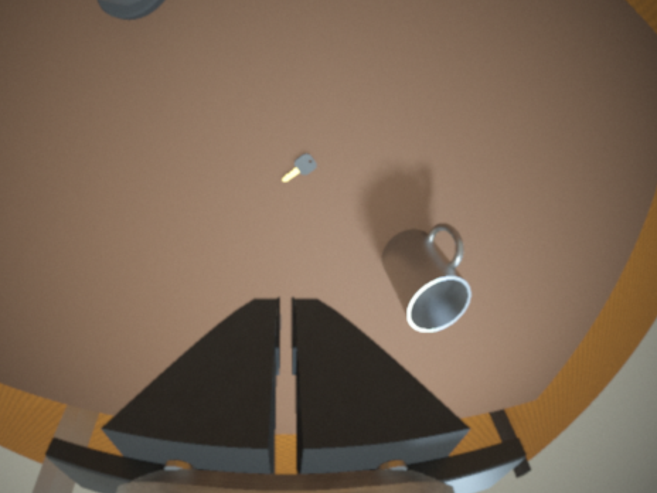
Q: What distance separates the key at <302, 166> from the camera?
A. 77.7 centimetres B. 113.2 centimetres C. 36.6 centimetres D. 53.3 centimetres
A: C. 36.6 centimetres
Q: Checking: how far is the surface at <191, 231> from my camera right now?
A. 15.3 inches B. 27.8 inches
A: A. 15.3 inches
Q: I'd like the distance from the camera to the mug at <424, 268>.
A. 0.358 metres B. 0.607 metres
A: A. 0.358 metres
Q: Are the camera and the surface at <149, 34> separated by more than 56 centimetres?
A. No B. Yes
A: A. No
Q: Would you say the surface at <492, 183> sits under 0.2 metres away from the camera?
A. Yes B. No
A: B. No
